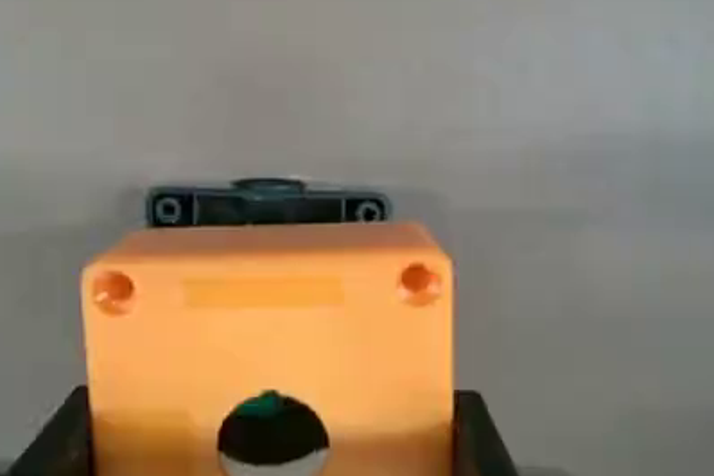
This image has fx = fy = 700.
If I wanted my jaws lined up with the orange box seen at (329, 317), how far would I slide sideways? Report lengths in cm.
right by 1.1 cm

